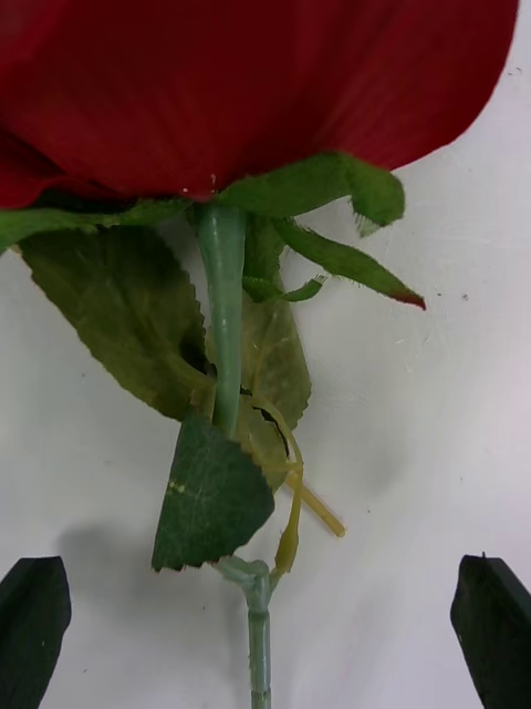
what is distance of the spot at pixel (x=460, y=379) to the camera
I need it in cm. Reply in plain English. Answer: The spot at pixel (x=460, y=379) is at a depth of 12.7 centimeters.
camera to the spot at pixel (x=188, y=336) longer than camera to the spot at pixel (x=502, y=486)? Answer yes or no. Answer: no
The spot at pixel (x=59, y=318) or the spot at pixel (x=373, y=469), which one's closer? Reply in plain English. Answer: Of the spot at pixel (x=373, y=469) and the spot at pixel (x=59, y=318), the one in front from the camera's view is the spot at pixel (x=59, y=318).
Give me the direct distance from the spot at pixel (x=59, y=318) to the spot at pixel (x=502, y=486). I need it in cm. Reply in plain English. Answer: The distance of the spot at pixel (x=59, y=318) from the spot at pixel (x=502, y=486) is about 14.0 centimeters.
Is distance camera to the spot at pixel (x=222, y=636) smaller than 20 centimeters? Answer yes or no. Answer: yes
